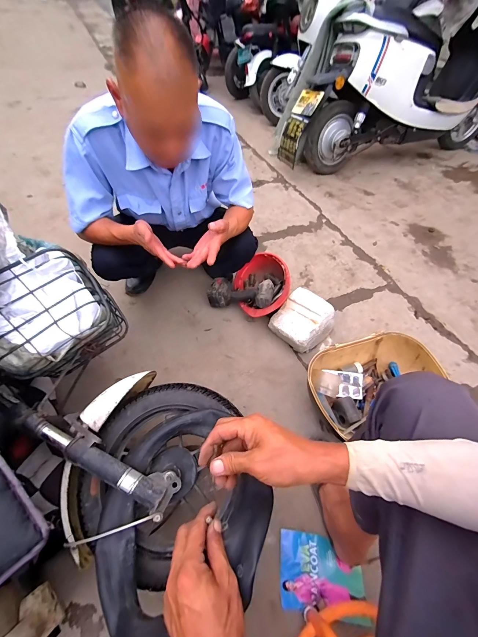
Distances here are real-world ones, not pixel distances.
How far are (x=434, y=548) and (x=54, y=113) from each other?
2.83m

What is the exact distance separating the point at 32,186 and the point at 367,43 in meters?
1.80

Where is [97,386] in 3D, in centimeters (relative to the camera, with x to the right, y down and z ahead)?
(-43.1, 20.8, 82.5)

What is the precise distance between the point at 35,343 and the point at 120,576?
0.43 metres

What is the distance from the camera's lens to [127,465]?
506 millimetres

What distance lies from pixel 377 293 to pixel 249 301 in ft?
1.94

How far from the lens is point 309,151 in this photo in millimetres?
1598

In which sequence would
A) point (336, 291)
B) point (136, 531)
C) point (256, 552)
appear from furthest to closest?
1. point (336, 291)
2. point (136, 531)
3. point (256, 552)

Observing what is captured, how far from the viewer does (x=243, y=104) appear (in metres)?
2.32

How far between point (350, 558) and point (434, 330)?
86.6 cm

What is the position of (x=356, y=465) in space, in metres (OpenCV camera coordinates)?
(0.131, 0.165, 0.304)

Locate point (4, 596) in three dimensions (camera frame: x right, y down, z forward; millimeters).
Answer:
(-349, 414, 404)

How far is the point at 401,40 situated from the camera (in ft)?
4.16

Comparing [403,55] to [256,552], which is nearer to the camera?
[256,552]

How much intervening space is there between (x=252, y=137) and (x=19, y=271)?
202.3cm

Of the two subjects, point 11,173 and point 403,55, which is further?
point 11,173

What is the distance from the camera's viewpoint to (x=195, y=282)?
112.0 centimetres

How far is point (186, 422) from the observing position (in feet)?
1.79

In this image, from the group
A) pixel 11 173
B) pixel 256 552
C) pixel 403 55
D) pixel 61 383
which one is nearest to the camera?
pixel 256 552

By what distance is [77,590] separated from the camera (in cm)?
56.8

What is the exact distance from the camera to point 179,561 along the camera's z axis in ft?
0.99

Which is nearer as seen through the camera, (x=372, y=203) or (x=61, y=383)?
(x=61, y=383)

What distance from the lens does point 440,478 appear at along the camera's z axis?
29.0 cm
